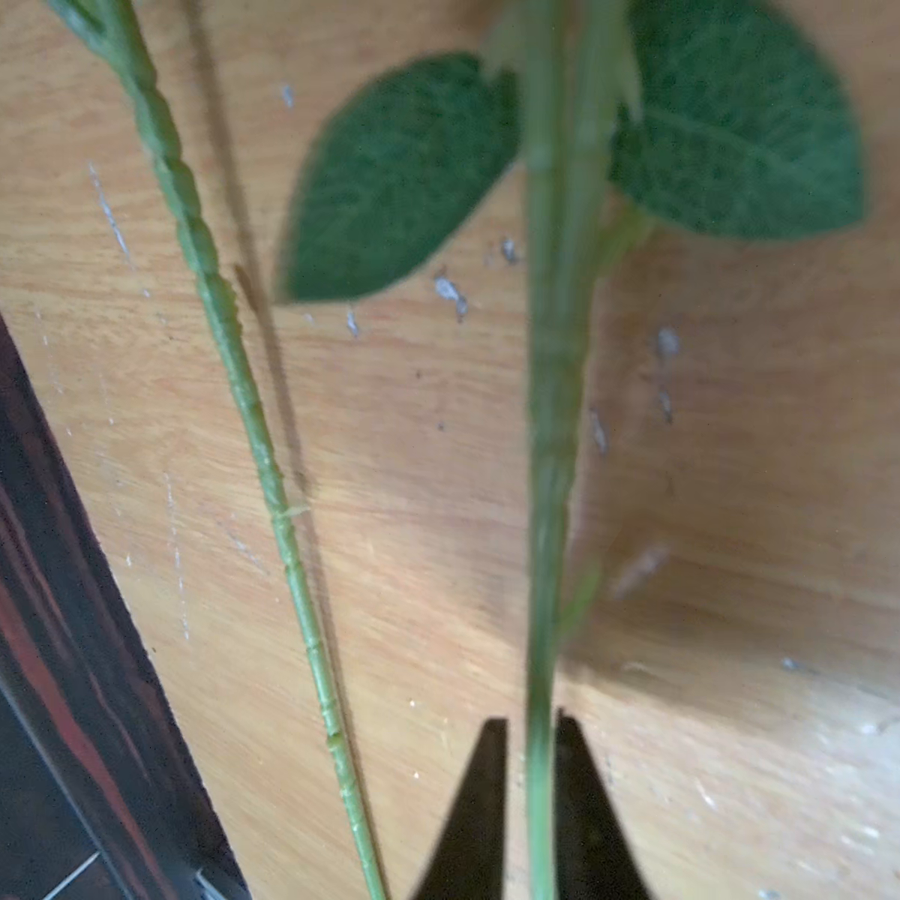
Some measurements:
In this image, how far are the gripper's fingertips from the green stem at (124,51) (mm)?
Distance from the claw tips to the green stem at (124,51) is estimated at 136 millimetres.

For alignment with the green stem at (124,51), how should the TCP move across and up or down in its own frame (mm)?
The sideways and vertical offset from the gripper's axis to the green stem at (124,51) is 69 millimetres to the left and 107 millimetres up.

